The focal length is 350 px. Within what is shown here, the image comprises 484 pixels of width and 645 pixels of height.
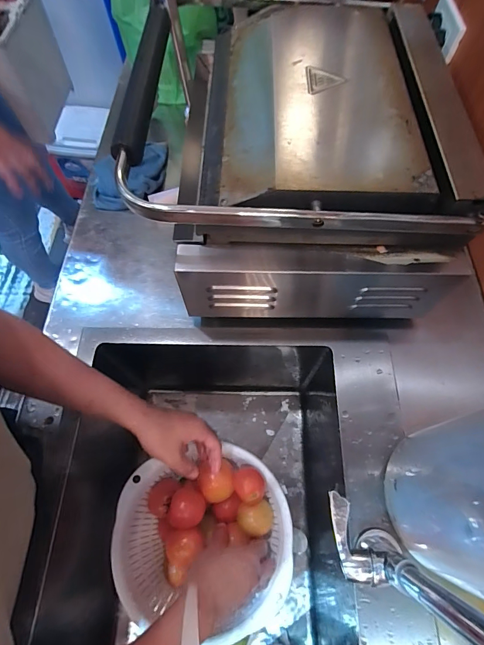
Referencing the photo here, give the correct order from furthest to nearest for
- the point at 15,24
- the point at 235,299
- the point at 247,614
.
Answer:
the point at 15,24 > the point at 247,614 > the point at 235,299

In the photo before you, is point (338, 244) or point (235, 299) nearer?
point (338, 244)

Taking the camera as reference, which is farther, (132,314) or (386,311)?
(132,314)

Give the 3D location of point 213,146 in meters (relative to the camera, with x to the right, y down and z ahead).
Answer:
(-0.031, -0.199, 0.387)

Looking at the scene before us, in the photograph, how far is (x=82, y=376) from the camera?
1.210 ft

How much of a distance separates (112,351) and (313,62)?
17.10 inches

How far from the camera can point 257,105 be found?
357 millimetres

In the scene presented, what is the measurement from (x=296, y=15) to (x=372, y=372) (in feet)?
1.588

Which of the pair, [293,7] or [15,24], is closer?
[293,7]

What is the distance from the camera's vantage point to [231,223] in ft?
1.038

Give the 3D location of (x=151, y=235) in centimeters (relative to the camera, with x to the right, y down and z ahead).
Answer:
(-13.4, -13.0, 51.8)

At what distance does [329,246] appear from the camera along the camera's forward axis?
36.0 centimetres

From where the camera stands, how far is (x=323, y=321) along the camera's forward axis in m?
0.450

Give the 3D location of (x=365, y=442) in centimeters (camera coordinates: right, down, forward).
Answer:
(14.0, 13.5, 39.0)

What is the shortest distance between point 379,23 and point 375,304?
1.255 feet

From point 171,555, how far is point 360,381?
1.089 feet

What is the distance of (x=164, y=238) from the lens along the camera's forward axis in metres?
0.514

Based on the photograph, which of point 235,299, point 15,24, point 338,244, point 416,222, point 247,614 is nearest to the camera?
point 416,222

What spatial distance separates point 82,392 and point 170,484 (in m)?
0.224

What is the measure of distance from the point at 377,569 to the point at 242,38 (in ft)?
1.993

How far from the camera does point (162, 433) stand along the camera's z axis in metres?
0.399

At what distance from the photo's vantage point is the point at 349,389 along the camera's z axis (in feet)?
1.370

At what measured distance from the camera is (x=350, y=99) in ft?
1.198
